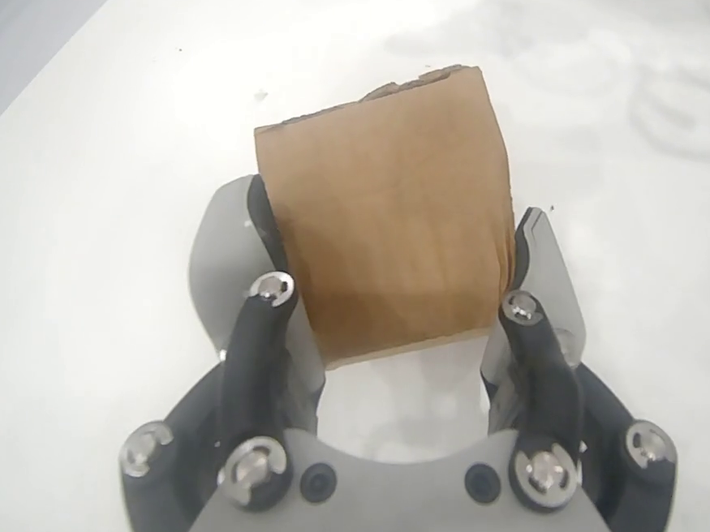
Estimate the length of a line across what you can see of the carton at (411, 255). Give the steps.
Actual size ≈ 7.8 cm
Edge pixels: (363, 98), (438, 341)
Apparent size = √((438 − 363)² + (341 − 98)²) = 254 px
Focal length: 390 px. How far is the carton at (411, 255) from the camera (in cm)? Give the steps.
Depth = focal length × actual size ÷ apparent size = 390 × 7.8 ÷ 254 = 12.0 cm
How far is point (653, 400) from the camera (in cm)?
16.5
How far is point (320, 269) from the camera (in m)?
0.115
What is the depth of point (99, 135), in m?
0.266
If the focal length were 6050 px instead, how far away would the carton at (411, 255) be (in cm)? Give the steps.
Depth = focal length × actual size ÷ apparent size = 6050 × 7.8 ÷ 254 = 185.8 cm
